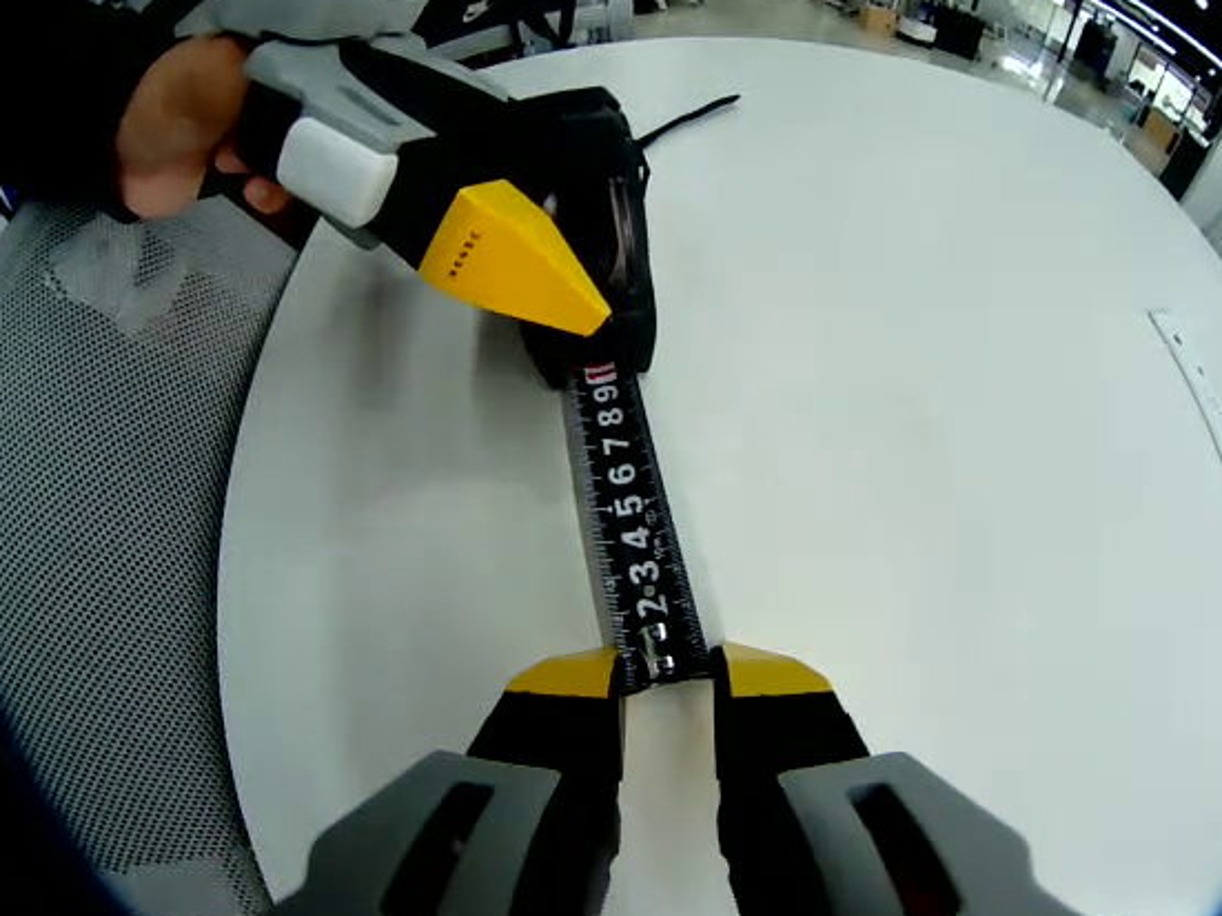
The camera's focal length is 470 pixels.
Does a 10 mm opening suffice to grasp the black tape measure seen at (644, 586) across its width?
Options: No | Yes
No
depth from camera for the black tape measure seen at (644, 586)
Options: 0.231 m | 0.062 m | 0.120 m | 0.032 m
0.120 m
